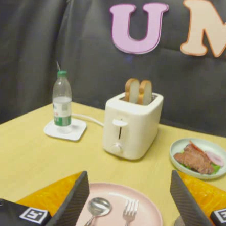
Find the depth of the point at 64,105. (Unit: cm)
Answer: 52.1 cm, roughly.
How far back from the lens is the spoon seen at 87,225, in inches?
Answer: Roughly 9.4 in from the viewpoint.
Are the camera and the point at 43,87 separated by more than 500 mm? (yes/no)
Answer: Yes
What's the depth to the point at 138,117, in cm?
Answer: The depth is 39.9 cm.
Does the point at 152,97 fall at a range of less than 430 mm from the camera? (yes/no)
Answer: No
